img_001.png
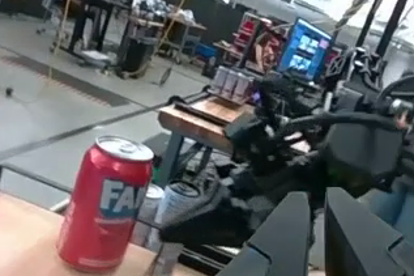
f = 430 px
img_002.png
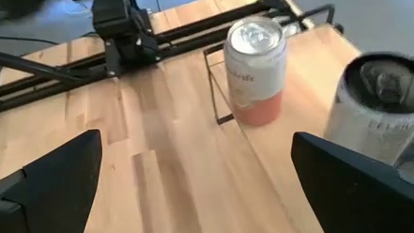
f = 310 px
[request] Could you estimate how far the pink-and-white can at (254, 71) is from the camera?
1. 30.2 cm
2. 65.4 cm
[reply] 1.
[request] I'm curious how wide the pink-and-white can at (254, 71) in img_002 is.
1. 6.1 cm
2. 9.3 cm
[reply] 1.
